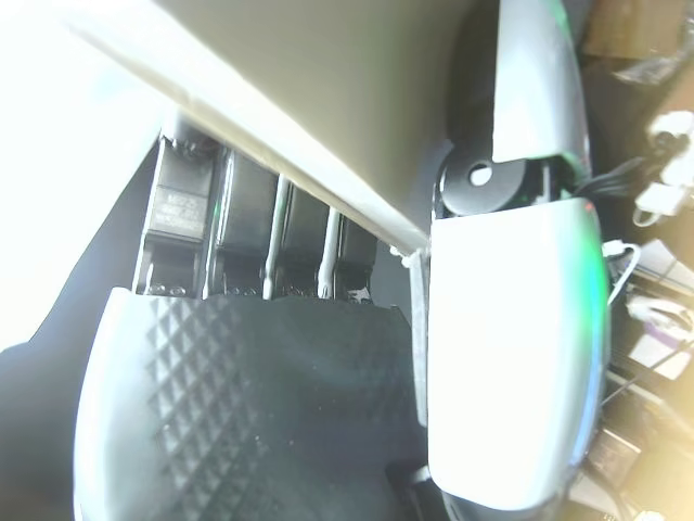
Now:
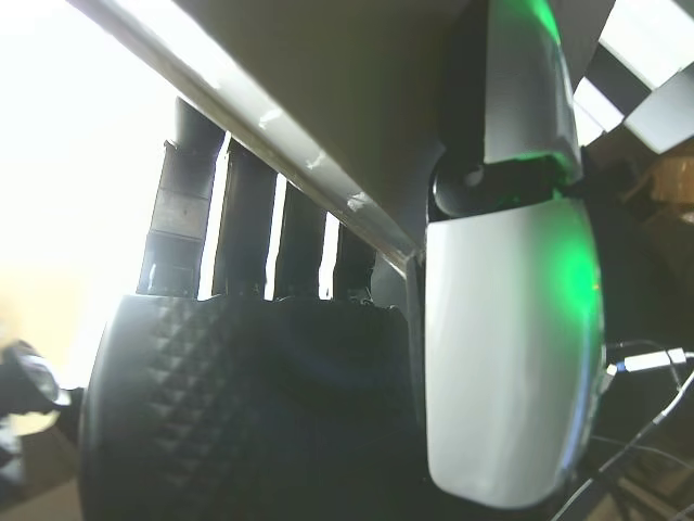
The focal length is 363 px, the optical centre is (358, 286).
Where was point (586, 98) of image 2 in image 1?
out of view
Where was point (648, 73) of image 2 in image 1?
out of view
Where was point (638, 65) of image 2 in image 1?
out of view
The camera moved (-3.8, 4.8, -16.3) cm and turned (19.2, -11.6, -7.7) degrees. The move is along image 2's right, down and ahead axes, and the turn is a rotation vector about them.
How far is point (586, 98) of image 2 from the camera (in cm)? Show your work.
In image 1: out of view, so can't triangulate
Depth by eye ≈ 45.3 cm
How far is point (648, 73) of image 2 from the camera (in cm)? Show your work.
In image 1: out of view, so can't triangulate
Depth by eye ≈ 38.0 cm
